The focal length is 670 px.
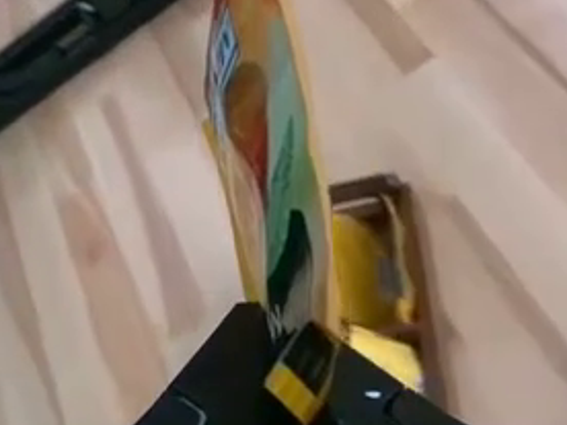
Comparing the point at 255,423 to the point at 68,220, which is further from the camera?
the point at 68,220

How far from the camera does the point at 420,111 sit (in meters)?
0.46

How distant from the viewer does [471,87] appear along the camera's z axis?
45.0cm

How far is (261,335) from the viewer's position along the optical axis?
92 mm

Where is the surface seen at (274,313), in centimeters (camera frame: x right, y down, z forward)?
(-0.2, 1.4, 9.6)

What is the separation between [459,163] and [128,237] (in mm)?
244

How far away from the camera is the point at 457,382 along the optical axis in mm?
380

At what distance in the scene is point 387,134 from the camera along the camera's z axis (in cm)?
45.9

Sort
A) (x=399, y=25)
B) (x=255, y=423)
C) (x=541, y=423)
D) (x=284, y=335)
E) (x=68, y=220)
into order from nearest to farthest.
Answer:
(x=255, y=423) < (x=284, y=335) < (x=541, y=423) < (x=399, y=25) < (x=68, y=220)

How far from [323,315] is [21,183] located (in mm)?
544

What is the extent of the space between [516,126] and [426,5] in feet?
0.39

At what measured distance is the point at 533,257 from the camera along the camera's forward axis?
0.39 meters

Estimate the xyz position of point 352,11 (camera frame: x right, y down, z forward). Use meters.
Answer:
(0.050, -0.151, 0.511)

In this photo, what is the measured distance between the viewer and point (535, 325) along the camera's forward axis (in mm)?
379

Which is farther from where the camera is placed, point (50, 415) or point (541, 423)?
point (50, 415)

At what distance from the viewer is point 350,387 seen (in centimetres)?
7.6

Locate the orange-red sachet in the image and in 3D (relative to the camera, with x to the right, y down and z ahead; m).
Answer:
(276,317), at (-0.001, 0.015, 0.096)

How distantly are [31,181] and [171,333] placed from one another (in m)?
0.21
